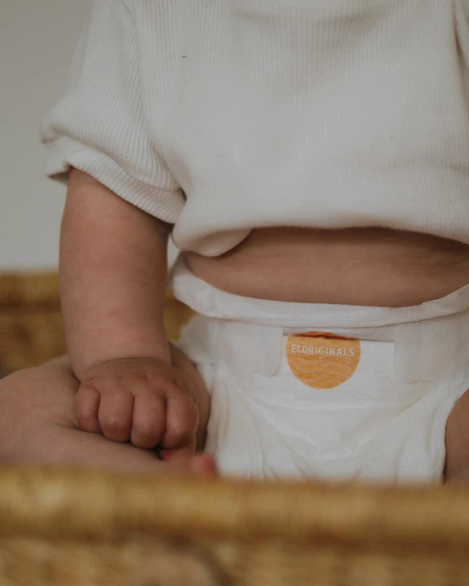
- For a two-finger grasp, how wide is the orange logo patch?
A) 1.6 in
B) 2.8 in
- A
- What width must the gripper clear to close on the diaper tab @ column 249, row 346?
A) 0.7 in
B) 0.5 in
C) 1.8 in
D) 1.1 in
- D
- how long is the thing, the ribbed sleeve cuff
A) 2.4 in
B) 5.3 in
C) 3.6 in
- C
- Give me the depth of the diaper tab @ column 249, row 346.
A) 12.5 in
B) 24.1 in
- B
